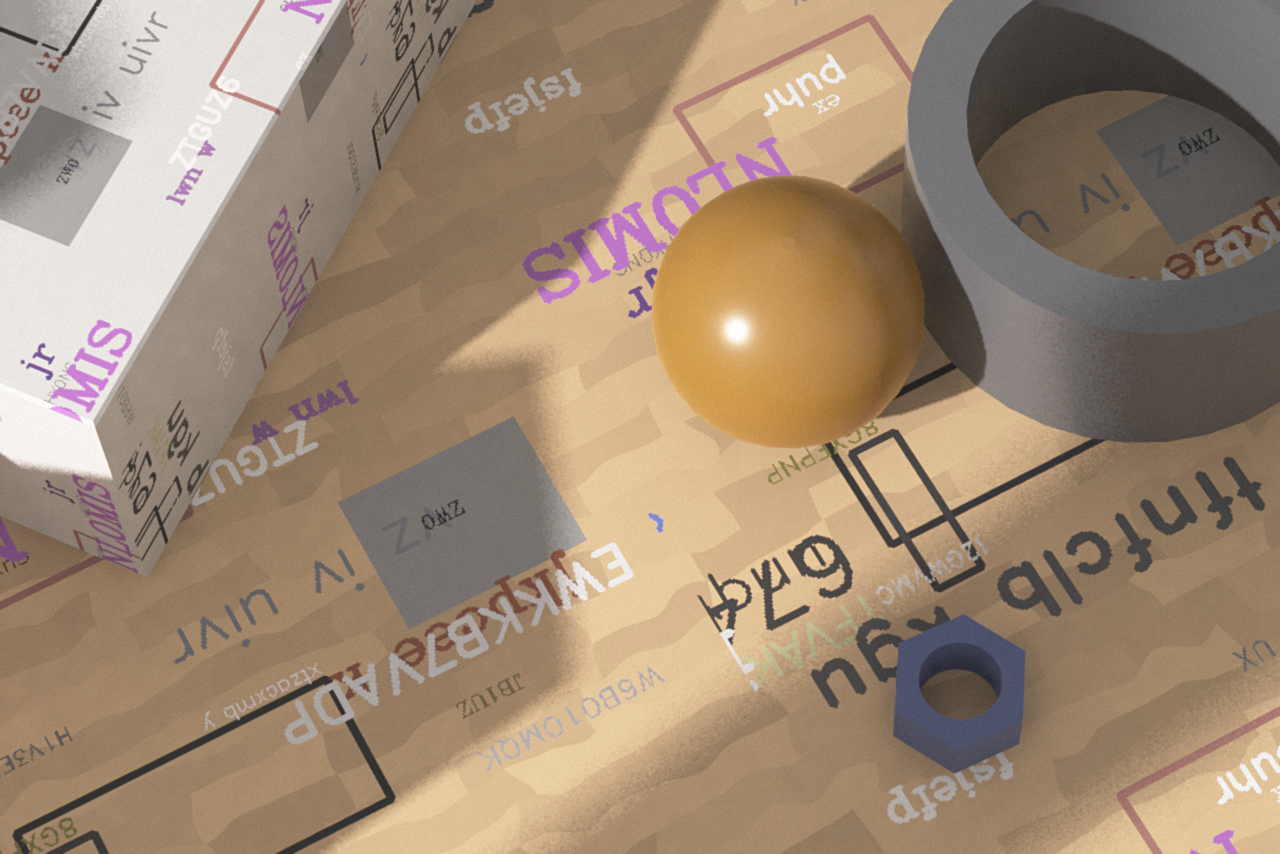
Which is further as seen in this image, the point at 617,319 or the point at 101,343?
the point at 617,319

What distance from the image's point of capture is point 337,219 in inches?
32.05

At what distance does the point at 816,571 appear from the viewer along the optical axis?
2.563 ft

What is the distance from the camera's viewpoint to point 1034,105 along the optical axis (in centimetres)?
82.8

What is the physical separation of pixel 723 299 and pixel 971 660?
9.0 cm

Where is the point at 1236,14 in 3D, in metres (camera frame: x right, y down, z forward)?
(0.127, -0.088, 0.795)

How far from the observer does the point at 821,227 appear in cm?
75.5

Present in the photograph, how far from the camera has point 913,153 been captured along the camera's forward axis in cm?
77.1

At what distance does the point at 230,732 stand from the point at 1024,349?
0.595 feet

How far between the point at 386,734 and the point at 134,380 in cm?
9.2

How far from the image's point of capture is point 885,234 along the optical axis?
76.4 centimetres

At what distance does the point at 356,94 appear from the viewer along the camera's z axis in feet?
2.609

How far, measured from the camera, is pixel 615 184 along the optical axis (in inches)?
32.52

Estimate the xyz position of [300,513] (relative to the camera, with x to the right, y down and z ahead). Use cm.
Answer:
(-7.2, 1.8, 79.1)

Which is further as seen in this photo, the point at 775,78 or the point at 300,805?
the point at 775,78

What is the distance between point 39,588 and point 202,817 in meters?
0.064
